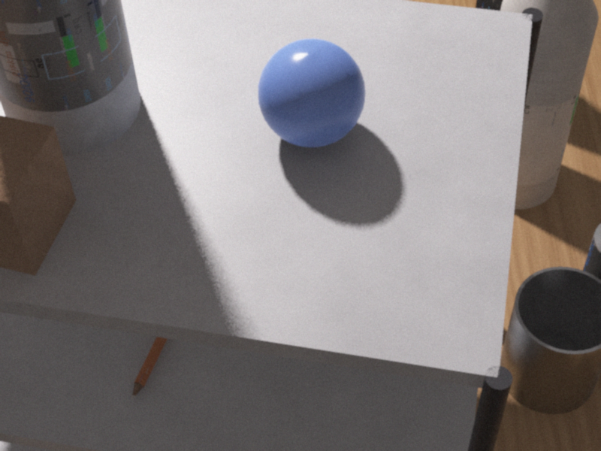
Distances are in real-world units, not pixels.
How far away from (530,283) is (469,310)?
0.369 metres

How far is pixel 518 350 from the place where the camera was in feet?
3.077

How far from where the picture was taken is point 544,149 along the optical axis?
3.465ft

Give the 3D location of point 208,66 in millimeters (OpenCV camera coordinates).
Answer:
(-63, -108, 724)

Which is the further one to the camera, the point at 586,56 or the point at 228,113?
the point at 586,56

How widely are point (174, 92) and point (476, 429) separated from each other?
0.294 metres

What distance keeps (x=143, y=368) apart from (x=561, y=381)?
377 millimetres

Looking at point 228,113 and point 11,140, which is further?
point 228,113

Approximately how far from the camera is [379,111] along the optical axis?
69.5 cm

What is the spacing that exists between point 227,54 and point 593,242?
1.313 feet

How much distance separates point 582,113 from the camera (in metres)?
1.212

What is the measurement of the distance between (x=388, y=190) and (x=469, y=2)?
0.743 meters

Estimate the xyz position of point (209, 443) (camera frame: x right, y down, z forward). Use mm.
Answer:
(-64, 154, 753)

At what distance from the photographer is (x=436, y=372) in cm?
58.0

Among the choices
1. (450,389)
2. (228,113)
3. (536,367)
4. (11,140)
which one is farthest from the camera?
(536,367)

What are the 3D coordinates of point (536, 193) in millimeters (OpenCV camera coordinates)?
(246, -33, 1112)

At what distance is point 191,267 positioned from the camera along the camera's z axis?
62.1 centimetres

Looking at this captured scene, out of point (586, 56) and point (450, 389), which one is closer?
point (450, 389)

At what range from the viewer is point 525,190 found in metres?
1.105

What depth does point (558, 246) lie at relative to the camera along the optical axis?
1.098 meters

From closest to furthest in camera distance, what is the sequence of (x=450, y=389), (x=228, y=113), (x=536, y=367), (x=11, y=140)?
1. (x=11, y=140)
2. (x=228, y=113)
3. (x=450, y=389)
4. (x=536, y=367)

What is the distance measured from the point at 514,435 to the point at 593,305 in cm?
13.8

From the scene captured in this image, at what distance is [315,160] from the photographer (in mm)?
670
